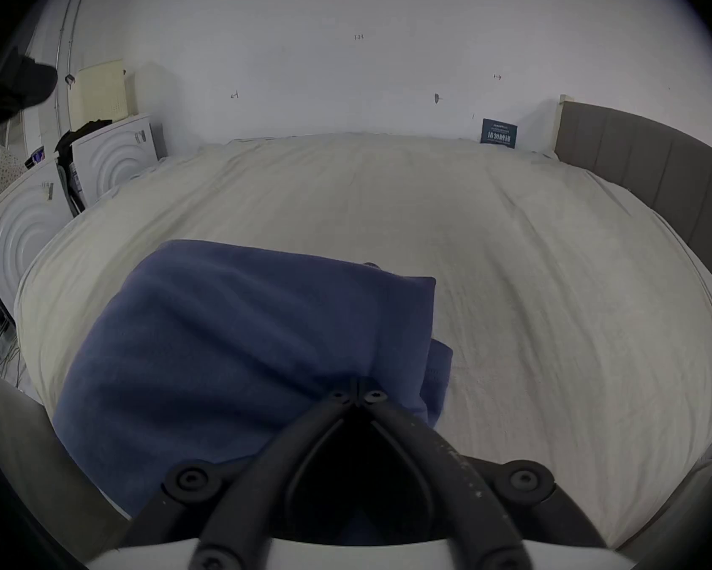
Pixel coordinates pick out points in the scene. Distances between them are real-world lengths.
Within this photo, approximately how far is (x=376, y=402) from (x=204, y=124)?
1.552 m

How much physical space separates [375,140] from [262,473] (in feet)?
2.584

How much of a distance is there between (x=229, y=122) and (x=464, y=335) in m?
1.417

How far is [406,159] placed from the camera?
0.428 metres

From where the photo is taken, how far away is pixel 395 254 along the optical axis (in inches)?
8.21

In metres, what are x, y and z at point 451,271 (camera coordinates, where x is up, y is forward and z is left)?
(0.011, 0.191, -0.080)

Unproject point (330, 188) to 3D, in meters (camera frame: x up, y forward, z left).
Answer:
(0.135, 0.318, 0.036)

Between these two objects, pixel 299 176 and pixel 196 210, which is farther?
pixel 299 176

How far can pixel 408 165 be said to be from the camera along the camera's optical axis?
0.397 metres

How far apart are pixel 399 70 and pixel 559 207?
2.989 feet

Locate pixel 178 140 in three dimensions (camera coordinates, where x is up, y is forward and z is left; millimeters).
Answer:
(877, 1033, 1110)

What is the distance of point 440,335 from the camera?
0.149 meters

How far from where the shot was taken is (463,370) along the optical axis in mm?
129

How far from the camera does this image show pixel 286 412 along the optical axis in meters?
0.101

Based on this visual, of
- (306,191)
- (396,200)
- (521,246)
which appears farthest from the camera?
(306,191)

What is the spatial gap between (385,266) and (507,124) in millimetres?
1136

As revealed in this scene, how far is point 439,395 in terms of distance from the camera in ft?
0.387

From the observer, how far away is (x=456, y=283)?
180 millimetres

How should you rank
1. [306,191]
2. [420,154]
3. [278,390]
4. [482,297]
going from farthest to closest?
[420,154] → [306,191] → [482,297] → [278,390]

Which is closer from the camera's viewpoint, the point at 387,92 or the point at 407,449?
the point at 407,449

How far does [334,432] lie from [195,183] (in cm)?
53.2

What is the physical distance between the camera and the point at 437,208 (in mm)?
271

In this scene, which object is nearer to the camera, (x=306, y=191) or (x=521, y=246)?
(x=521, y=246)
